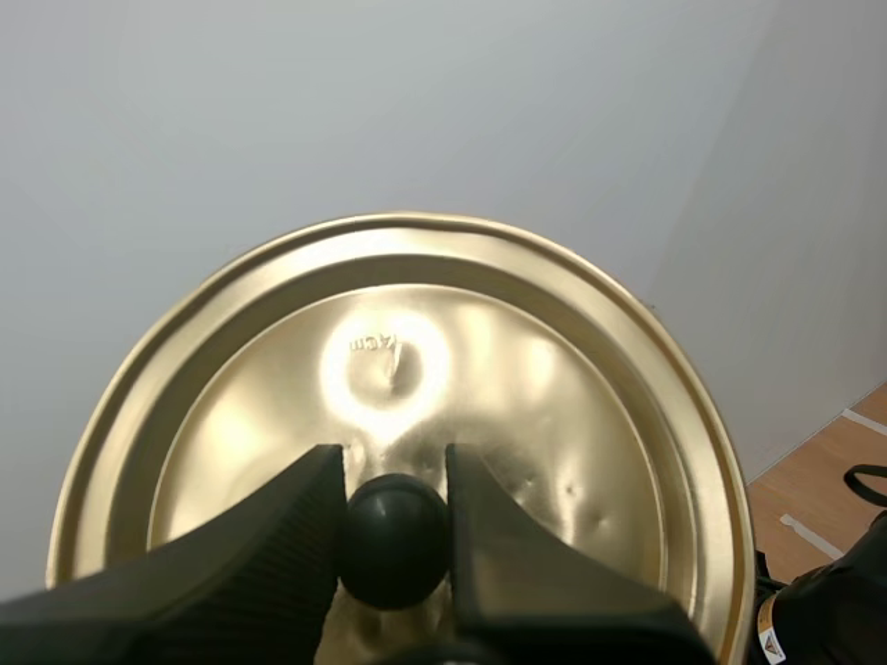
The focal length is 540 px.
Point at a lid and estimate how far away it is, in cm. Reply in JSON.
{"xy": [402, 335], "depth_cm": 14.6}
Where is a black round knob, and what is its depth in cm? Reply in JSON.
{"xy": [392, 554], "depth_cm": 11.0}
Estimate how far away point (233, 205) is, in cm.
37.8
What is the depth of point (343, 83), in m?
0.379
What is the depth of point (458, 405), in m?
0.143
